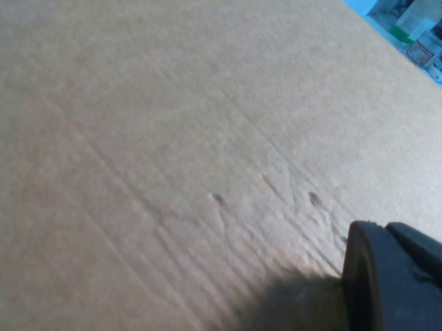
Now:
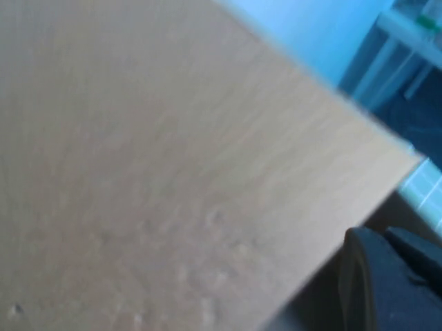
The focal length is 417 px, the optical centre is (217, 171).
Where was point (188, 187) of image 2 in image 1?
[246, 129]
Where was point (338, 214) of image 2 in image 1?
[425, 193]
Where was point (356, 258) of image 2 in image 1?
on the gripper
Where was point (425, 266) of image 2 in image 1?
on the gripper
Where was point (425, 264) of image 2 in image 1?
on the gripper
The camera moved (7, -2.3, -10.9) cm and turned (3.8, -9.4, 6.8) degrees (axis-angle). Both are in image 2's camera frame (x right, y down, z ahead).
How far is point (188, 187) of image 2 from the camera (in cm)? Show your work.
Match in image 1: (246, 129)
Lens distortion: small
Without the rotation = (246, 129) rotated by (-3.8, 9.4, -6.8) degrees = (312, 149)
Disparity in x = 312 - 188 = 124 px
Pixels from centre = 312 - 217 = 95 px
Depth = (focal length × move right - pixels from centre × move ahead) / disparity = (417 × 7 - 95 × (-10.9)) / 124 = (2919 - (-1035.5)) / 124 = 3954.5 / 124 = 31.9 cm
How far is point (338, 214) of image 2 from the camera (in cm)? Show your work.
Match in image 1: (425, 193)
Lens distortion: small
Without the rotation = (425, 193) rotated by (-3.8, 9.4, -6.8) degrees = (523, 193)
Disparity in x = 523 - 338 = 185 px
Pixels from centre = 523 - 217 = 306 px
Depth = (focal length × move right - pixels from centre × move ahead) / disparity = (417 × 7 - 306 × (-10.9)) / 185 = (2919 - (-3335.4)) / 185 = 6254.4 / 185 = 33.8 cm
